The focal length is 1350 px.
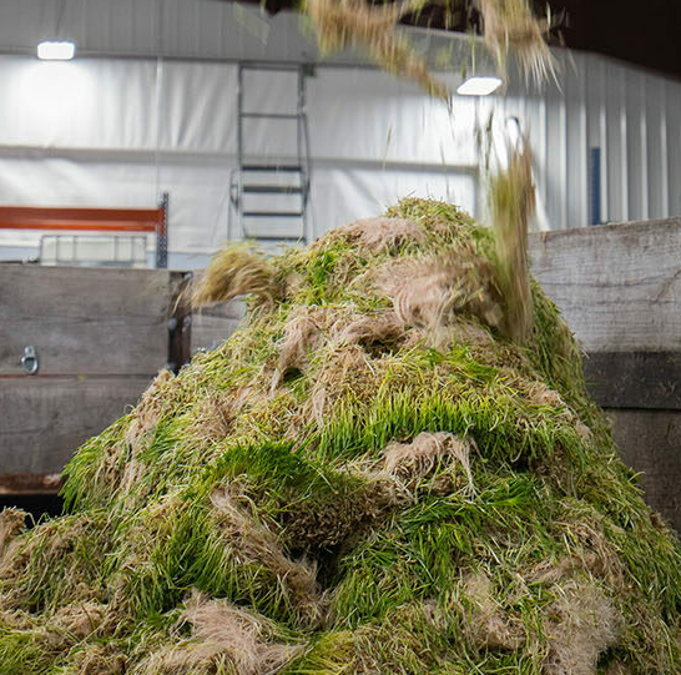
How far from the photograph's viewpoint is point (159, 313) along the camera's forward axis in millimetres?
3288

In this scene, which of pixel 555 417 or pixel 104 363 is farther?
pixel 104 363

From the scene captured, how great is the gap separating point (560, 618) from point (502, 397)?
0.39 metres

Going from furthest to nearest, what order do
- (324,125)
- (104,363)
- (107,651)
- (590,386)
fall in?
(324,125), (104,363), (590,386), (107,651)

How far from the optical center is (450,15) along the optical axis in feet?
8.22

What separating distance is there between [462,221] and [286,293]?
36cm

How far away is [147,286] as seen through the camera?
3.30 metres

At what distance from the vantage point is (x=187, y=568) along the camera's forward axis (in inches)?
75.5

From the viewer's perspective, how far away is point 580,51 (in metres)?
15.6

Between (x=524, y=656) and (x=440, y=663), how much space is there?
11 cm

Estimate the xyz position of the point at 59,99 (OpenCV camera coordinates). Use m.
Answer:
(-3.20, -2.72, 15.49)

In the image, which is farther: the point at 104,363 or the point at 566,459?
the point at 104,363

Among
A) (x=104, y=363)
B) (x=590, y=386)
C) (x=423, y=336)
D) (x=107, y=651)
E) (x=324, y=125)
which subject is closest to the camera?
(x=107, y=651)

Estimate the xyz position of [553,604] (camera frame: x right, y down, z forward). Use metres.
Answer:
(0.29, 0.36, 1.83)

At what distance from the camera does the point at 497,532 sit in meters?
1.93

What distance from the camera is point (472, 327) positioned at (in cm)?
228

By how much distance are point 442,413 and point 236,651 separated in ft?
1.70

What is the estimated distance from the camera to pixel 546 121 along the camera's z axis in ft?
54.5

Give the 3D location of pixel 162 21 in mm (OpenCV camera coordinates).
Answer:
(-2086, -3703, 15774)

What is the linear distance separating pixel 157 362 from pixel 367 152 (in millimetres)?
12982

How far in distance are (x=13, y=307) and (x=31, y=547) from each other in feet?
3.09

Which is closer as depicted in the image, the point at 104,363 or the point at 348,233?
the point at 348,233

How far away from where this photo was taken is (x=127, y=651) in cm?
188
